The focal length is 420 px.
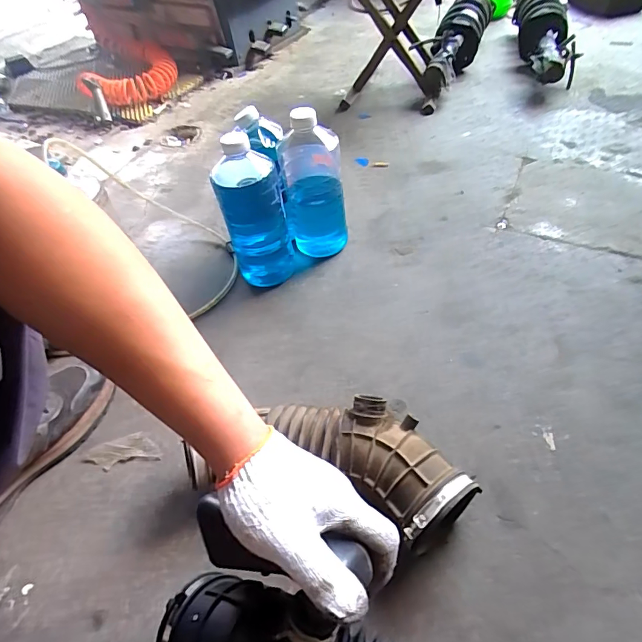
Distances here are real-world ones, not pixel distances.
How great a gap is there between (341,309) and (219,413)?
0.412 m

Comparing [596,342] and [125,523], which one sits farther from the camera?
[596,342]

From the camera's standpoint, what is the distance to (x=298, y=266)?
0.764m

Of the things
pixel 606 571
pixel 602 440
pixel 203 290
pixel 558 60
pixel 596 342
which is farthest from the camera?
pixel 558 60

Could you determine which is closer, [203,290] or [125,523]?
[125,523]

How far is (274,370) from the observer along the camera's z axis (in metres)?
0.643

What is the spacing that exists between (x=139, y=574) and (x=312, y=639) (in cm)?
26.8

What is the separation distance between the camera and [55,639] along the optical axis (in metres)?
0.475

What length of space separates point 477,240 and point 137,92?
3.588ft

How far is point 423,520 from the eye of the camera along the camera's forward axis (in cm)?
40.3

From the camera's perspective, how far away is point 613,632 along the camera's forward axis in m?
0.400

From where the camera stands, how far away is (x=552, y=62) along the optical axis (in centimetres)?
102.1

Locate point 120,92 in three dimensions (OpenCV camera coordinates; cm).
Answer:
(-58.8, -67.8, 123.6)

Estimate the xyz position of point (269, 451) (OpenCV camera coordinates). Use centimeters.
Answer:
(-3.8, 9.8, 33.0)

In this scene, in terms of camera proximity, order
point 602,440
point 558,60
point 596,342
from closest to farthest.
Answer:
point 602,440 → point 596,342 → point 558,60

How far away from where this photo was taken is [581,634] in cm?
40.3

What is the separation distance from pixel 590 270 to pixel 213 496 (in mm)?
671

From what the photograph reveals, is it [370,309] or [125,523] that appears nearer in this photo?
[125,523]

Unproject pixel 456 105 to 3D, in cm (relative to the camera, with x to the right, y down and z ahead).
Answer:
(36.6, -58.3, 108.1)

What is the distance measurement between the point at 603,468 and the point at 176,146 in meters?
1.154

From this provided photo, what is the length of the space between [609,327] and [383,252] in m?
0.382

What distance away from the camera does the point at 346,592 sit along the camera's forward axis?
0.914 ft

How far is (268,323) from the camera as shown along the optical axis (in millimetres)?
700
